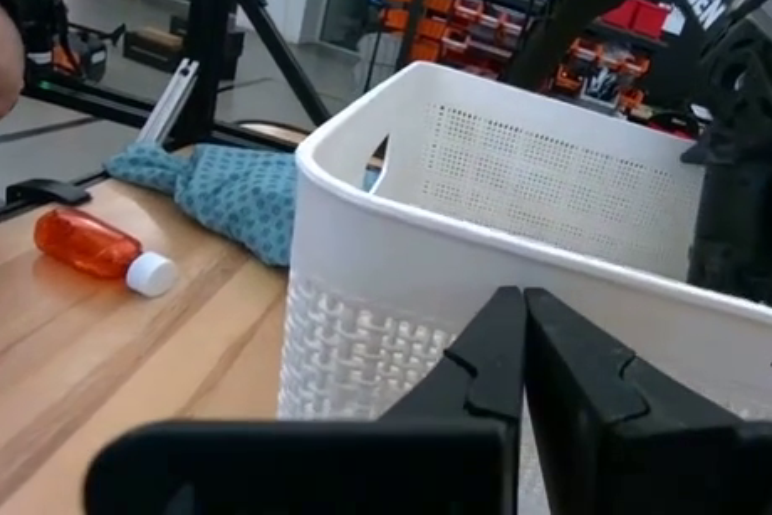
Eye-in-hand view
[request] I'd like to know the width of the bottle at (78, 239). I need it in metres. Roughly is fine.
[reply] 0.04 m
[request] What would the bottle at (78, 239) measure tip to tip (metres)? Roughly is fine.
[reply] 0.11 m
